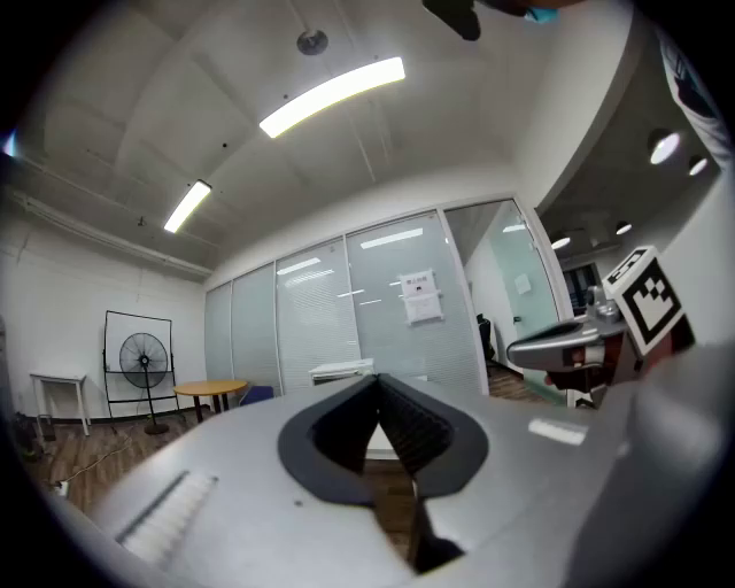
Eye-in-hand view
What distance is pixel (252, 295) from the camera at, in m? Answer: 2.252 m or so.
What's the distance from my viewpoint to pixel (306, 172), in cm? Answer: I'd say 221.5 cm.
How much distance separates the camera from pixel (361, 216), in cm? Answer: Close to 194.3 cm.
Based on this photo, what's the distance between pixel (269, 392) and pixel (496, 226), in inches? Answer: Close to 121.7 in.
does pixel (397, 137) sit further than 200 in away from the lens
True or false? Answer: false
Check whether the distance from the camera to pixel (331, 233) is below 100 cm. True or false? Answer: false
